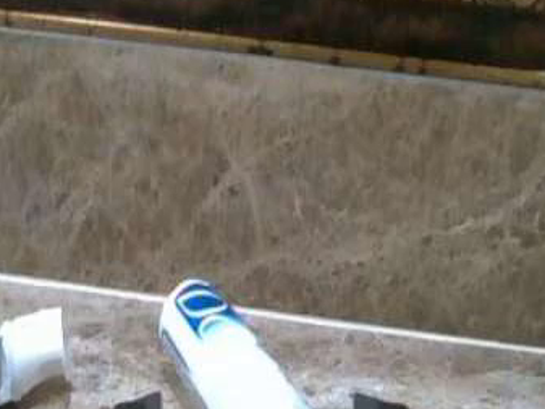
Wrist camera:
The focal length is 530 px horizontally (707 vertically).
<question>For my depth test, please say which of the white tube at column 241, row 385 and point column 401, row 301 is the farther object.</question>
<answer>Point column 401, row 301.</answer>
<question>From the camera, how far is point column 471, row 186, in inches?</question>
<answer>12.9 in.</answer>
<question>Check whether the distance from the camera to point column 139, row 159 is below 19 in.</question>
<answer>Yes.</answer>
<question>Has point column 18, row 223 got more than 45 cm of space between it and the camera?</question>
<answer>No.</answer>
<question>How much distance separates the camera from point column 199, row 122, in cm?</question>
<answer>31.7 cm.</answer>
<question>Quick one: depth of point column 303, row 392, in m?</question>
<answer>0.285 m.</answer>
